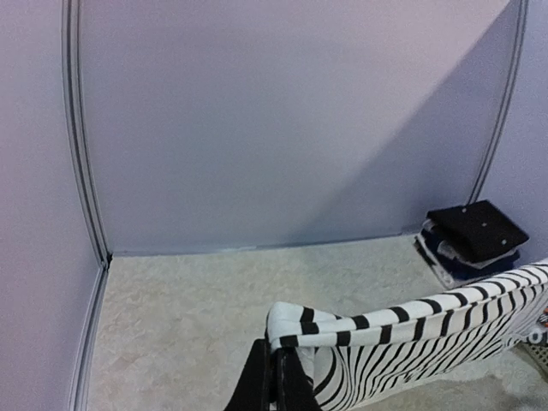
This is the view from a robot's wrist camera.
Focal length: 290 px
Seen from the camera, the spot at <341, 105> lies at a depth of 62.8cm.
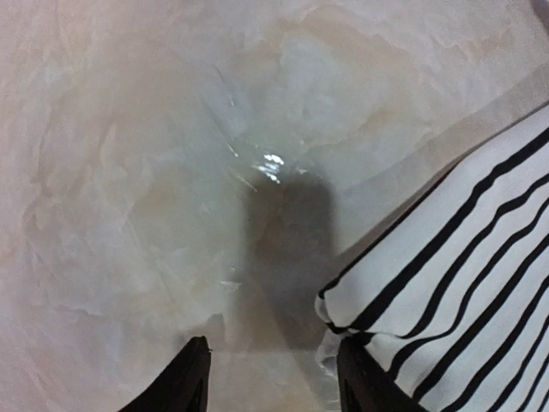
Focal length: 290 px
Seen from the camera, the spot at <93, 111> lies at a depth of 12.0cm.
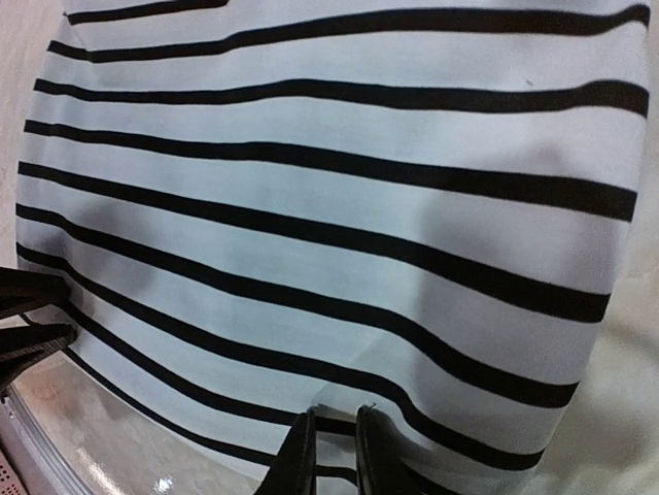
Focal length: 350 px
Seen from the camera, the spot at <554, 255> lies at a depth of 7.8cm.
